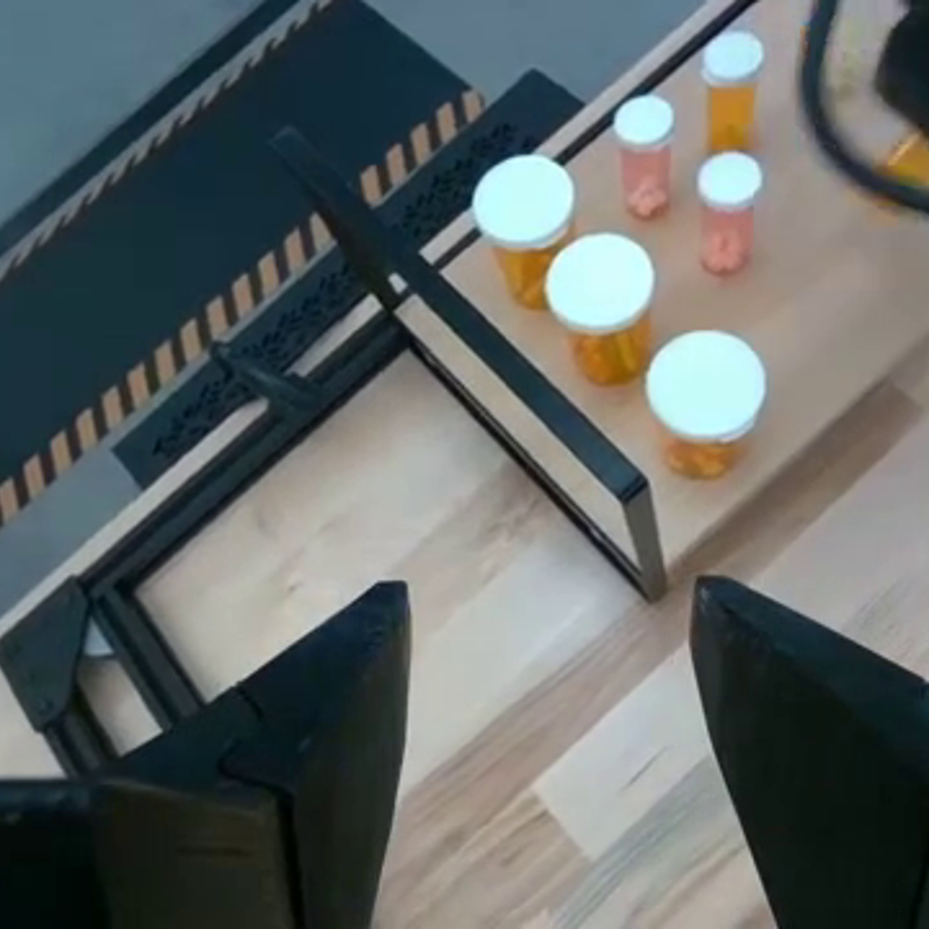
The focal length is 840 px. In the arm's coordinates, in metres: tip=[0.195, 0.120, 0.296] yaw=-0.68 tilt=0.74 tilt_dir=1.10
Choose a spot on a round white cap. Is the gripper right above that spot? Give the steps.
Round white cap: at (708, 383)
Spot straight below the gripper: (620, 746)
Gap right in the image ≈ 0.046 m
Gap up in the image ≈ 0.128 m
Image right, in the arm's axes = (cos(yaw), sin(yaw)) = (cos(-0.68), sin(-0.68)) = (0.778, -0.629)
Image up, in the arm's axes = (-sin(yaw), cos(yaw)) = (0.629, 0.778)
Move = gap right · image right + gap up · image up = 0.046 · (0.778, -0.629) + 0.128 · (0.629, 0.778) = (0.116, 0.071) m
Target = tip + move = (0.195, 0.120) + (0.116, 0.071) = (0.311, 0.191) m
Distance to move = √(0.116² + 0.071²) = 0.136 m
Lined up (within 0.02 m)? 0.136 ≥ 0.02, so no
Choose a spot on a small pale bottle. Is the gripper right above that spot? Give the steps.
Small pale bottle: at (599, 285)
Spot straight below the gripper: (620, 746)
Gap right in the image ≈ 0.007 m (measured in the arm's xy plane; from this camera angle, the point appears left of the landing spot)
Gap up in the image ≈ 0.178 m
Image right, in the arm's axes = (cos(yaw), sin(yaw)) = (cos(-0.68), sin(-0.68)) = (0.778, -0.629)
Image up, in the arm's axes = (-sin(yaw), cos(yaw)) = (0.629, 0.778)
Move = gap right · image right + gap up · image up = 0.007 · (0.778, -0.629) + 0.178 · (0.629, 0.778) = (0.117, 0.134) m
Target = tip + move = (0.195, 0.120) + (0.117, 0.134) = (0.312, 0.254) m
Distance to move = √(0.117² + 0.134²) = 0.178 m
Lined up (within 0.02 m)? 0.178 ≥ 0.02, so no
